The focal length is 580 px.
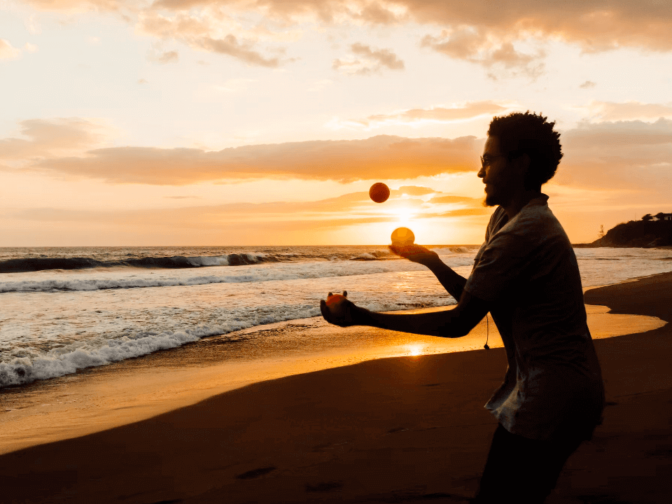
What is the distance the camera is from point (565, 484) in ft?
12.0

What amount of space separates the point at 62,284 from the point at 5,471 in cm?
2091

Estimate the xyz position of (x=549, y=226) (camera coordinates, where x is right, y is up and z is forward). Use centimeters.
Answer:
(71, 8, 188)

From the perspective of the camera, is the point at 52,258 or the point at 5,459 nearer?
the point at 5,459

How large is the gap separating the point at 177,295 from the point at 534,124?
19320 mm

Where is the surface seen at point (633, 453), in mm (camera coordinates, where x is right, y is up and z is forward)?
(2165, -1467, 4120)

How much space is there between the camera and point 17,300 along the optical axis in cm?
1829

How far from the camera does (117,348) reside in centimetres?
1000

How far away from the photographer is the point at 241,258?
4957 centimetres

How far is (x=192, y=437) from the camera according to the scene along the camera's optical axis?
5278mm

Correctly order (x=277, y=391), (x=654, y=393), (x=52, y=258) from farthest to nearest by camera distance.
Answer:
(x=52, y=258) > (x=277, y=391) > (x=654, y=393)

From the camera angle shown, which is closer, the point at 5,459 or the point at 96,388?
the point at 5,459

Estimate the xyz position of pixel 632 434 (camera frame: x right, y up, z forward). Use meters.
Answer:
(2.38, -1.46, 4.54)

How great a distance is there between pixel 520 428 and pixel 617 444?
2.95 meters

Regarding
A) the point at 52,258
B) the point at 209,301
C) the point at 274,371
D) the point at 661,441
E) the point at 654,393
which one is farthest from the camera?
the point at 52,258

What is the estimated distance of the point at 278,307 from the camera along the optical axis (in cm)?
1621

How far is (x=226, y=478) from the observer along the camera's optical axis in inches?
165

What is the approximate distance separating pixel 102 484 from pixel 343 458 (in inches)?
69.1

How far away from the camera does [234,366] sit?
895cm

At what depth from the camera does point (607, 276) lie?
2726 centimetres

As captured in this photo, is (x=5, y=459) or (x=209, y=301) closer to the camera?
(x=5, y=459)

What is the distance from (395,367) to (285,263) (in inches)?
1544

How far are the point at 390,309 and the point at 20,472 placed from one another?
12243 millimetres
